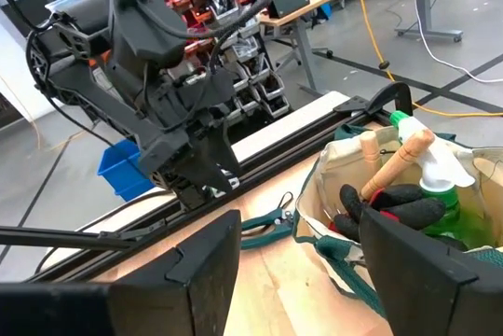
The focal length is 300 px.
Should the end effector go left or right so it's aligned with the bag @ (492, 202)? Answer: right
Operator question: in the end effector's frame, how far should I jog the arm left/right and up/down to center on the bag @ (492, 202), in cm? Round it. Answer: right: 17, down: 6
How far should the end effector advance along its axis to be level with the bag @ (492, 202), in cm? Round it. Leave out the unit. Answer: 13
